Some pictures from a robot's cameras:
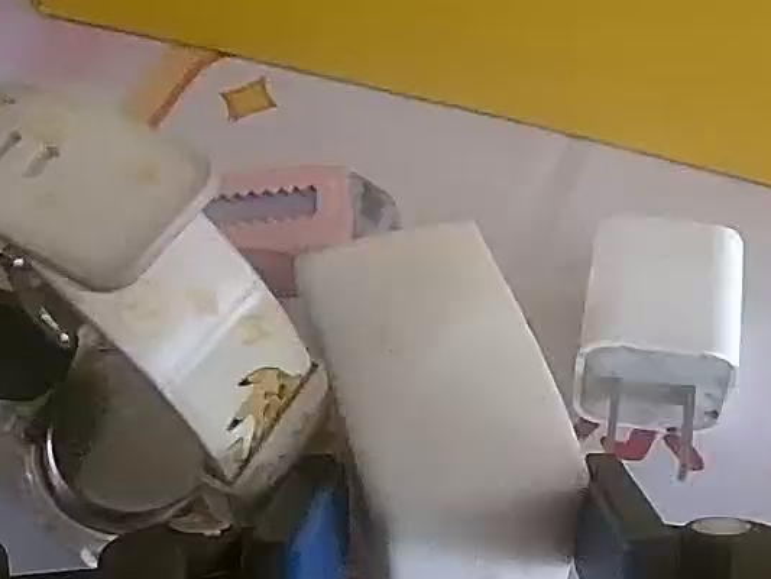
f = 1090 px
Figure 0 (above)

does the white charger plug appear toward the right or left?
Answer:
right
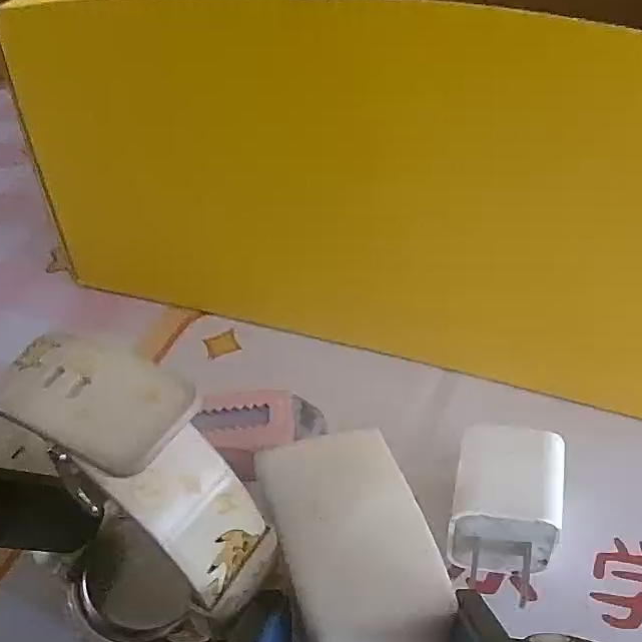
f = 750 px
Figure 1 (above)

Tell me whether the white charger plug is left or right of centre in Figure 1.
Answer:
right
